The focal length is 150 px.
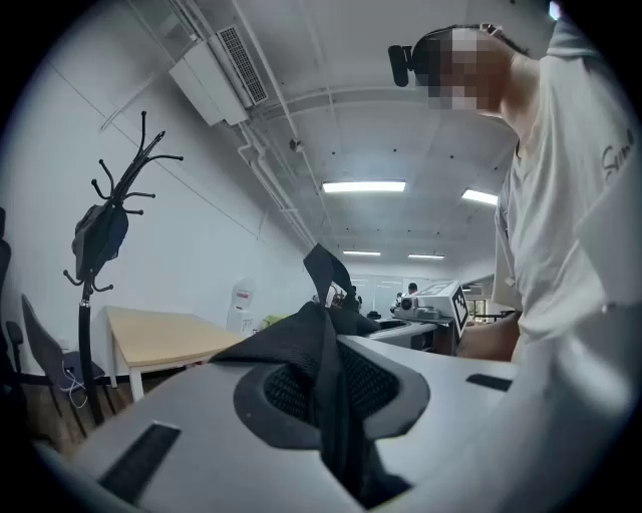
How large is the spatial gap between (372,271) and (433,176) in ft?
12.469

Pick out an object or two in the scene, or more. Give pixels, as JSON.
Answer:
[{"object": "strap", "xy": [326, 382]}]

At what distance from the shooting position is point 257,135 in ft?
4.907

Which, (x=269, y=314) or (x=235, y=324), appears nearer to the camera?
(x=235, y=324)

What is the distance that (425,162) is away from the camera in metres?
2.195

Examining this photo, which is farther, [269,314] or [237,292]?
[269,314]

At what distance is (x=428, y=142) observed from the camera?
71.60 inches

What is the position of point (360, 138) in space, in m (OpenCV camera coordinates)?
(0.622, -1.929, 2.043)

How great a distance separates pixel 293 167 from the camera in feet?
9.045

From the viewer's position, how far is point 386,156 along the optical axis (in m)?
2.284

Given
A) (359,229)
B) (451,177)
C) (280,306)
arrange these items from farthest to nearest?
(359,229)
(280,306)
(451,177)

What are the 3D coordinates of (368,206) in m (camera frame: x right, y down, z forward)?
(1.216, -1.329, 3.760)

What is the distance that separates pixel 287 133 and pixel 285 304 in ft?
12.917

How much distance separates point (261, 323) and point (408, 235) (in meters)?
5.144

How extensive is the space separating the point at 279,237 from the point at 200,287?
209.8 cm

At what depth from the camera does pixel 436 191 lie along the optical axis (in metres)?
2.781

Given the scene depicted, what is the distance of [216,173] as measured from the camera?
1590mm

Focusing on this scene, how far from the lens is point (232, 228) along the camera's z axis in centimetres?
206.3
